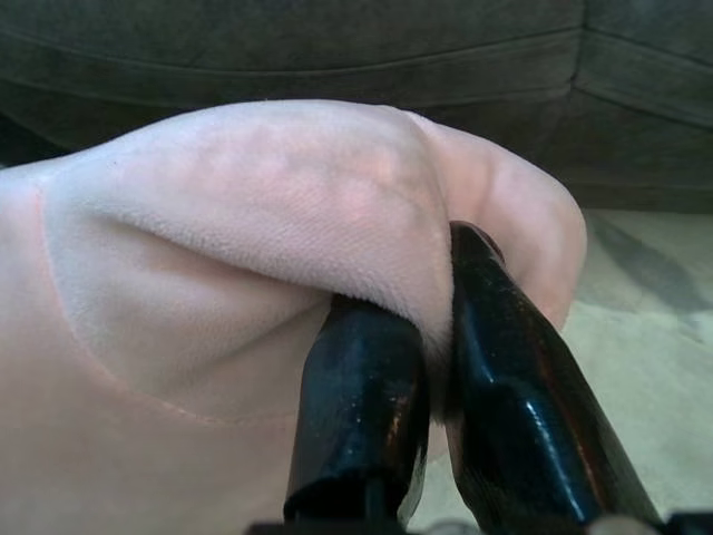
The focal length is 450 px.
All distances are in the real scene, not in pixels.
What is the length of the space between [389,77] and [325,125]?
0.324 m

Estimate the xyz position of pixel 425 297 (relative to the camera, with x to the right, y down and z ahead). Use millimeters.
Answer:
(9, 5, 62)

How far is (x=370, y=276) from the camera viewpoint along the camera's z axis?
6.1 cm

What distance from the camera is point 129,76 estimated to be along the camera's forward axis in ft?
1.274

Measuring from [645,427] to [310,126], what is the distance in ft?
2.140

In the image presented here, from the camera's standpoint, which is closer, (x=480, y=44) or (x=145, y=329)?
(x=145, y=329)

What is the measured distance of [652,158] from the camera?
1.515ft

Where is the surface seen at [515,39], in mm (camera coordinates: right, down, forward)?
(122, -170, 343)

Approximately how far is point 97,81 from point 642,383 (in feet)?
2.340

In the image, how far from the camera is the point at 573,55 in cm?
34.8

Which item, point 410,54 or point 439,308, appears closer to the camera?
point 439,308

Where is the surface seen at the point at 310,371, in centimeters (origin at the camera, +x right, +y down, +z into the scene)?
(-0.6, 1.4, 5.8)

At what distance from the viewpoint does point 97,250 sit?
8.1 centimetres

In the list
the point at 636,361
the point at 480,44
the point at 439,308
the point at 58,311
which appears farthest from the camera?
the point at 636,361

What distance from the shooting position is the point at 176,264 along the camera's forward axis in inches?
2.99

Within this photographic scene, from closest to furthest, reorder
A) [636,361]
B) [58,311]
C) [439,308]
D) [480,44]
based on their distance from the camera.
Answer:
1. [439,308]
2. [58,311]
3. [480,44]
4. [636,361]

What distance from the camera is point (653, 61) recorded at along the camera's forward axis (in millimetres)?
347

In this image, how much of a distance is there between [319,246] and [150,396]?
0.054 m

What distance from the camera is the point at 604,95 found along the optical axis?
37.4 centimetres

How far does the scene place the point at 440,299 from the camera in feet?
0.206

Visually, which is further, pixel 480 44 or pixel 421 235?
pixel 480 44

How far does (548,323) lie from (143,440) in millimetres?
87
